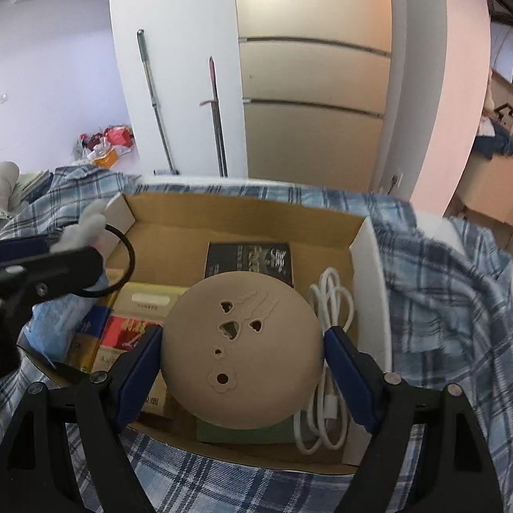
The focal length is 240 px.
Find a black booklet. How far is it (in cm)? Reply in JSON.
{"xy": [250, 256], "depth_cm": 18.0}
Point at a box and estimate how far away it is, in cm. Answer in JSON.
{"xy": [366, 253], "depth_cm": 16.8}
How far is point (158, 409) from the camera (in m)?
0.111
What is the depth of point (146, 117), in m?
1.322
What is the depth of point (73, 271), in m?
0.086
